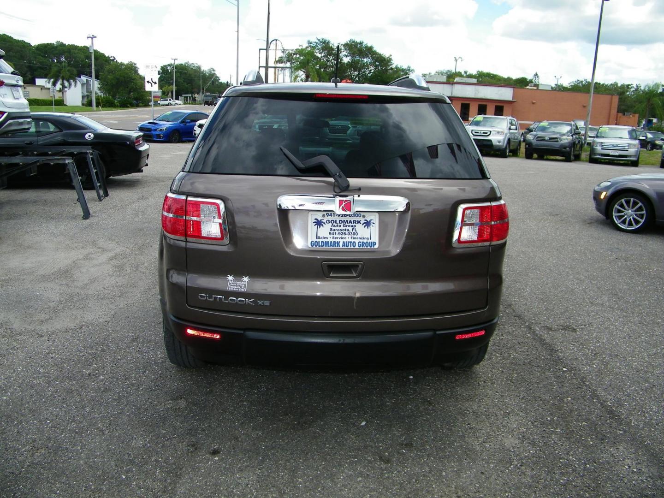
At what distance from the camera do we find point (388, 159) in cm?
284

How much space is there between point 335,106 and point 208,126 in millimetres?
666

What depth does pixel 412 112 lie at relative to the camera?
2.98 m

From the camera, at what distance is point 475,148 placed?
302cm

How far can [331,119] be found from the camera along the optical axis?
2.94 metres

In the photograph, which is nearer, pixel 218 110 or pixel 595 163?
pixel 218 110

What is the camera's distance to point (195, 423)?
309 centimetres

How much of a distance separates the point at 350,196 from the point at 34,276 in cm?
443

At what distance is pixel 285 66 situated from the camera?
1364 inches

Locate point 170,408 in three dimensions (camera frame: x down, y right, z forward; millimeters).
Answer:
(903, -914, 3240)

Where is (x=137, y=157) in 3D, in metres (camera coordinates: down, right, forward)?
(-1.86, -3.98, 11.70)

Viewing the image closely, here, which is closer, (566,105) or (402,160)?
(402,160)

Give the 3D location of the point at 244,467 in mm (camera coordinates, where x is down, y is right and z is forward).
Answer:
(1033, -415, 2703)

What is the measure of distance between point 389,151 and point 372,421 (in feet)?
4.85

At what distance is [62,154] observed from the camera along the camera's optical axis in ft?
36.0

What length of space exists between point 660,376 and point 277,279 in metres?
2.78

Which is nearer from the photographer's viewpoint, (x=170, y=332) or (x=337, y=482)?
(x=337, y=482)

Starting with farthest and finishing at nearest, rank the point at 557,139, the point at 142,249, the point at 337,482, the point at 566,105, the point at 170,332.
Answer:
the point at 566,105
the point at 557,139
the point at 142,249
the point at 170,332
the point at 337,482

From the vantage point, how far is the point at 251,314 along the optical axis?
2680 millimetres

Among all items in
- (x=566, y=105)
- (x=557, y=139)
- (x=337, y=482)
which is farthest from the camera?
(x=566, y=105)

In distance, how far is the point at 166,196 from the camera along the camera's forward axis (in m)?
2.86

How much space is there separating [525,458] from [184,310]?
1834mm

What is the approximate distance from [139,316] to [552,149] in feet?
75.7
